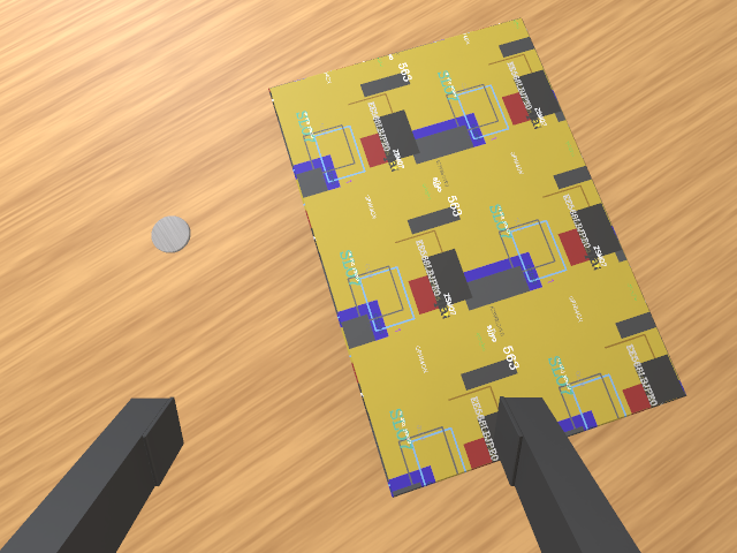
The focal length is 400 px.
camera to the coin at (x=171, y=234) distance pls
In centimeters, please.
19.7 cm
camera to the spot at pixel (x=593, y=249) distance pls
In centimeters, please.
17.0 cm
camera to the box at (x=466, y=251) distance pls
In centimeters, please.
17.0 cm
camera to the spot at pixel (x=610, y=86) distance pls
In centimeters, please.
21.5 cm
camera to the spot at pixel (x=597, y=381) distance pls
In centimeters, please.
16.1 cm
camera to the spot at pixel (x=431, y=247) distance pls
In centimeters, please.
17.0 cm
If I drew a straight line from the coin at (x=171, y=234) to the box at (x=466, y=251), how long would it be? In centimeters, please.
14.3 cm
